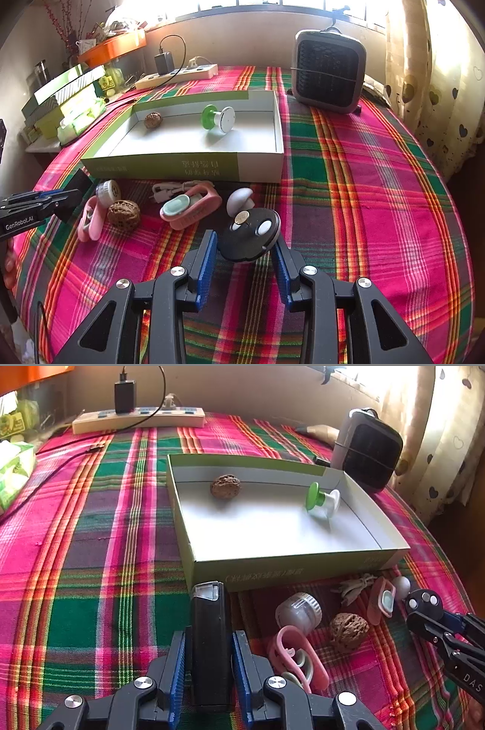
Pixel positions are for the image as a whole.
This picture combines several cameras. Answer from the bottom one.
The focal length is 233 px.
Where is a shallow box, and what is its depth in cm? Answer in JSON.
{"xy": [295, 564], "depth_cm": 15.4}
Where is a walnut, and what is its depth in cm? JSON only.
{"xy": [225, 486], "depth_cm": 21.4}
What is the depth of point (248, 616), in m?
0.153
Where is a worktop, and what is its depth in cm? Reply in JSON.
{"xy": [58, 586], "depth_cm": 14.6}
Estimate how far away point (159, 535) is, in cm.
18.6
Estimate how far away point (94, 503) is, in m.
0.203
